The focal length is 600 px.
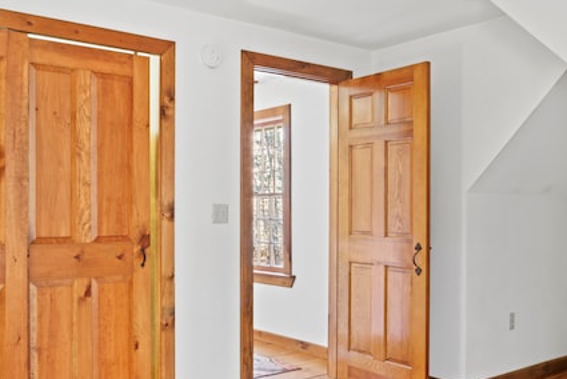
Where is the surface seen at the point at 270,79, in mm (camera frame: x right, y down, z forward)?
(-124, -984, 5454)

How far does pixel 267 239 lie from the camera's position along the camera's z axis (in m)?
5.63

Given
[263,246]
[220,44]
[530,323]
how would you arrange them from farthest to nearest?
[263,246]
[530,323]
[220,44]

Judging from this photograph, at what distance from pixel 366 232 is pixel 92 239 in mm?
1804

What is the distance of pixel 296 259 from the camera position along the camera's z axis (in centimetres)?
525

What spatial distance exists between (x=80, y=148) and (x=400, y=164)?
193cm

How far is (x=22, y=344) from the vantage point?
2.85m

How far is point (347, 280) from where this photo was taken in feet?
13.6

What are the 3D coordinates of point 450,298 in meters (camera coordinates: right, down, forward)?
(1.09, 0.71, 3.97)

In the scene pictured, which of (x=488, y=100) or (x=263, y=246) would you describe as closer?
(x=488, y=100)

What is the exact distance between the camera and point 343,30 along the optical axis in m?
3.93

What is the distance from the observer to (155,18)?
133 inches

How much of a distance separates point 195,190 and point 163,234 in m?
0.33

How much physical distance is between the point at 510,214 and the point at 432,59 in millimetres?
1181

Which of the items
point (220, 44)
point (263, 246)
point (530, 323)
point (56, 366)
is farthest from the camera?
point (263, 246)

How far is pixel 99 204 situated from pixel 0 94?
72 centimetres

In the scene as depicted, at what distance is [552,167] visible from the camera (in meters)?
4.31

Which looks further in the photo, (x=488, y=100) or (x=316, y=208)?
(x=316, y=208)

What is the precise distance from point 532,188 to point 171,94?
2627mm

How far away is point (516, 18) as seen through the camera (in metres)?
3.20

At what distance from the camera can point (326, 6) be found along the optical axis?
11.4ft

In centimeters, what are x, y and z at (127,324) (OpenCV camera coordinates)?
(-86, 74, 324)

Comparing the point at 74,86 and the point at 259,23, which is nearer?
the point at 74,86
